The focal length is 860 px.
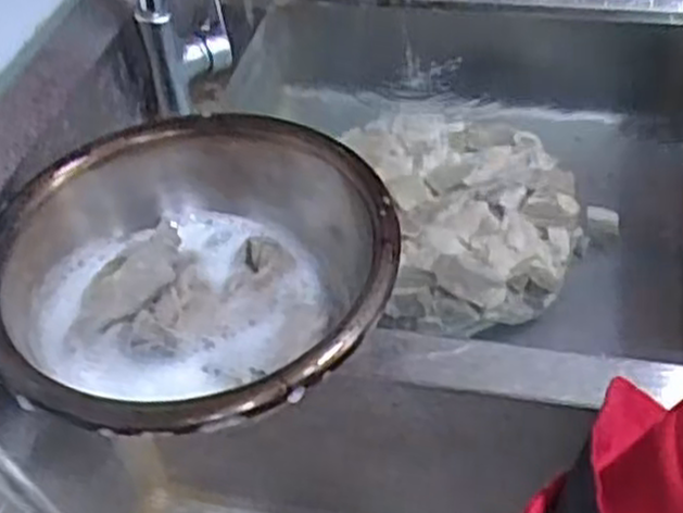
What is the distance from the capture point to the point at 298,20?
109.7 cm

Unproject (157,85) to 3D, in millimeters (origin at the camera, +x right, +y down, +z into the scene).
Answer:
(-191, -178, 890)

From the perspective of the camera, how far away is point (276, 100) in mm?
1119

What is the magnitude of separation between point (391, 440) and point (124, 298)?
258mm

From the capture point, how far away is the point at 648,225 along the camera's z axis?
123.0 centimetres

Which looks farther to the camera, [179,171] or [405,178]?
[405,178]

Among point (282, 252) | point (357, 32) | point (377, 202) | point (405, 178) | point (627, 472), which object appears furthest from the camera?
point (357, 32)

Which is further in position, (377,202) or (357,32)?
(357,32)

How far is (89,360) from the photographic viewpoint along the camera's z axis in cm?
65.1

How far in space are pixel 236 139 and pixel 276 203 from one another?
6.7 cm

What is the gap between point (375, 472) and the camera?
2.545 ft

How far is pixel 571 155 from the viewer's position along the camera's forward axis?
103.0 cm

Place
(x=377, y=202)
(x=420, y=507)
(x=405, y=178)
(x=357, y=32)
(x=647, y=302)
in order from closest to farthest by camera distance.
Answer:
(x=377, y=202) < (x=420, y=507) < (x=405, y=178) < (x=357, y=32) < (x=647, y=302)

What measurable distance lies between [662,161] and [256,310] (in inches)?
26.66

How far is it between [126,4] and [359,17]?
0.337 metres

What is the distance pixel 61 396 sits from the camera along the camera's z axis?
0.548 meters

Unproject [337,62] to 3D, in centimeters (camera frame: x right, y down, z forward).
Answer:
(-0.5, -24.2, 107.1)

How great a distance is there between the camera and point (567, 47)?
1105 millimetres

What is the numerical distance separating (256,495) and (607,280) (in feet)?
1.405

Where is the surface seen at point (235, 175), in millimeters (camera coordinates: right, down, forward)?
(-93, -71, 748)

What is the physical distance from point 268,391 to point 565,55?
0.753 meters

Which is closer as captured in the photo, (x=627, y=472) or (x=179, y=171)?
(x=627, y=472)

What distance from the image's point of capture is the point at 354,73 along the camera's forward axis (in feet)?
3.487
